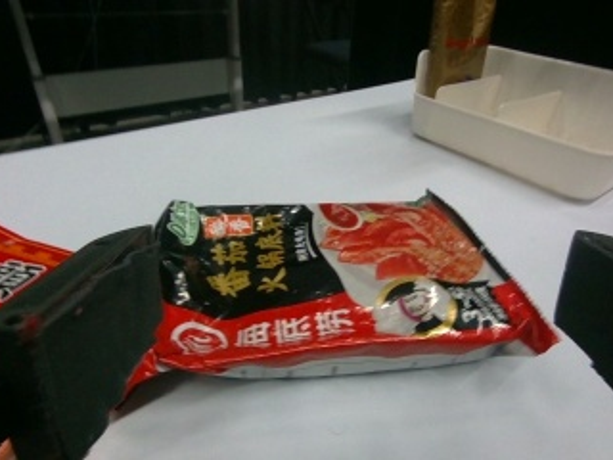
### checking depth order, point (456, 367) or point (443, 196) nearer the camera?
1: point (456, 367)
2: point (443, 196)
1

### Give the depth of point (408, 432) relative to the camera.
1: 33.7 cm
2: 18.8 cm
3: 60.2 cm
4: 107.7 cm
2

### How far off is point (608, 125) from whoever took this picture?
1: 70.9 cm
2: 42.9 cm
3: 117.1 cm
2

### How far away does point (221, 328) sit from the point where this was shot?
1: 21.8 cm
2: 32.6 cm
1

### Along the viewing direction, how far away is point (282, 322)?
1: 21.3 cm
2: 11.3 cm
1

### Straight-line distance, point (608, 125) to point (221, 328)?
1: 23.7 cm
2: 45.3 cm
2

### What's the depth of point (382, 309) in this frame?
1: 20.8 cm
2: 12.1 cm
1

